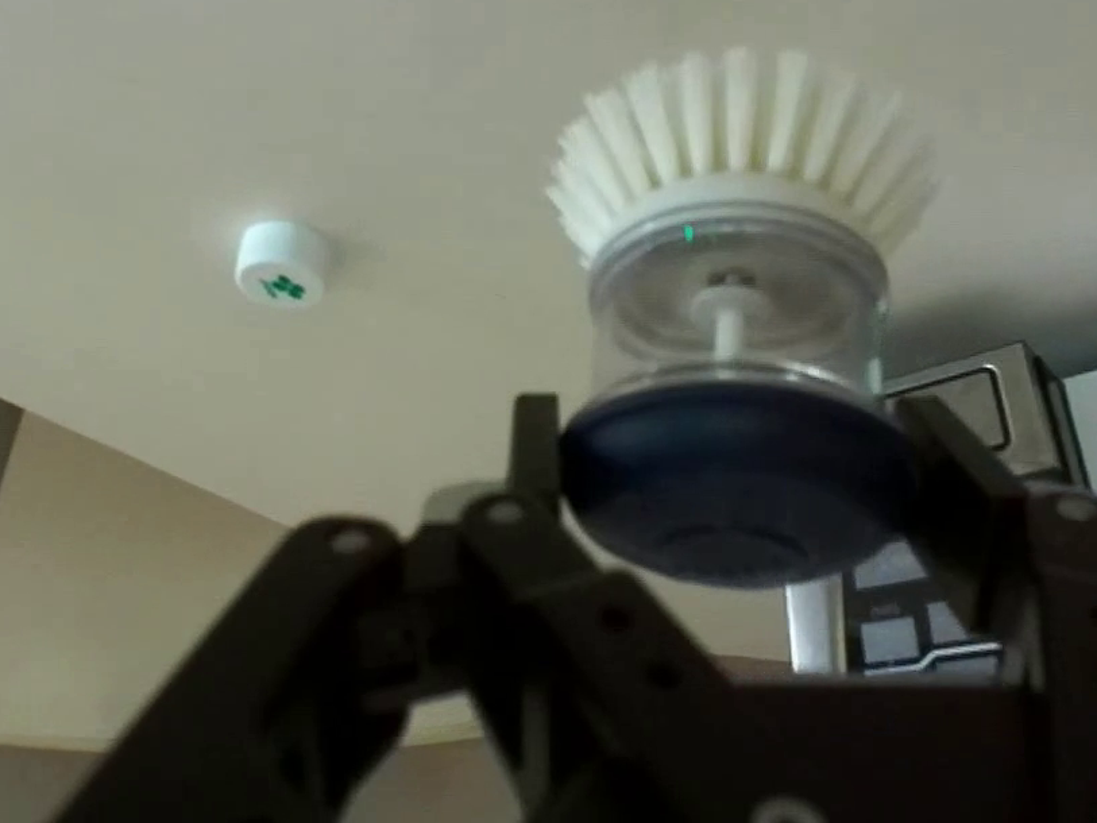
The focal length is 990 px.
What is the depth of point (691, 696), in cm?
8.4
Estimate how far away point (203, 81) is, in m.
0.270
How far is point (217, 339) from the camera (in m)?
0.383
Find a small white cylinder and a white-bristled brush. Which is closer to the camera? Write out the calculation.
Small white cylinder: at (279, 252), depth ≈ 31.8 cm
White-bristled brush: at (737, 284), depth ≈ 16.2 cm
Compare the depths: 16.2 < 31.8
Answer: white-bristled brush
